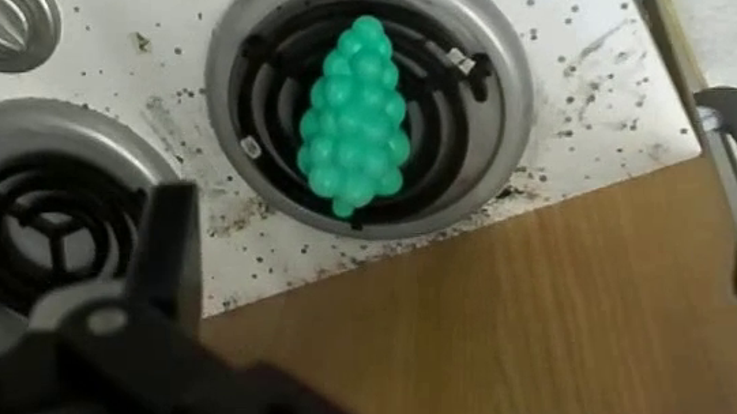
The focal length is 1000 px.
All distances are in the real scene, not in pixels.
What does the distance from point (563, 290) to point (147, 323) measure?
285mm

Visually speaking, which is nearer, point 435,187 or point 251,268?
point 435,187

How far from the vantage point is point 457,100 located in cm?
39.4

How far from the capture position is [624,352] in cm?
34.0

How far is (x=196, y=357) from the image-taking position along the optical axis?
0.106 meters

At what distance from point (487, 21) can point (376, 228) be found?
4.16 inches

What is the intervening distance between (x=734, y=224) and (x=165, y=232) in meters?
0.283

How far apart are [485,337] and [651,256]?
0.067 metres

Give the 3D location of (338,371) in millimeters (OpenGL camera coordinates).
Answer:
(-13, -65, -408)

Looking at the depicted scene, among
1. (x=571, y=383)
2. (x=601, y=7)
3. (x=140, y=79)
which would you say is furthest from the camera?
(x=140, y=79)

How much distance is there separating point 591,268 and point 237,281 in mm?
175

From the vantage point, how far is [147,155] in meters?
0.445

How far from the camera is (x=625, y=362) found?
0.335 metres

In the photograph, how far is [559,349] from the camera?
1.169 ft

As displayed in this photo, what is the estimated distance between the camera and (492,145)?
40.8cm

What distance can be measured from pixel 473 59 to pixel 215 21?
0.109 m

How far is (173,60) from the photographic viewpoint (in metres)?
0.422

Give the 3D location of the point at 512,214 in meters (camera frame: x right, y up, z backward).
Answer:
(0.062, -0.003, -0.438)

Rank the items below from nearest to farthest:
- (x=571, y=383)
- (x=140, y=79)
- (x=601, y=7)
(x=571, y=383)
(x=601, y=7)
(x=140, y=79)

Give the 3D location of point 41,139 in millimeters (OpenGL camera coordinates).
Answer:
(-148, 30, -442)

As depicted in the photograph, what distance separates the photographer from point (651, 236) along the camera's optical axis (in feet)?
1.256

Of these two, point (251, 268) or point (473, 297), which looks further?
point (251, 268)
